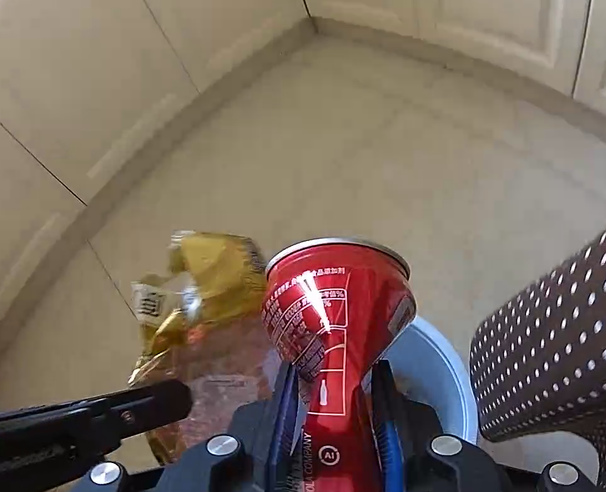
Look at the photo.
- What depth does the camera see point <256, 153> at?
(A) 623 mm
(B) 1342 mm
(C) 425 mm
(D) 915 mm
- D
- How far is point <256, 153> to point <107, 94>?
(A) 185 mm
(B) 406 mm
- B
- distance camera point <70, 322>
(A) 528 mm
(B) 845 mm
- B
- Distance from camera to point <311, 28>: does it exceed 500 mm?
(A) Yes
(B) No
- A
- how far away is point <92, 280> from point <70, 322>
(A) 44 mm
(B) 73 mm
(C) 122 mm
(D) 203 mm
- C
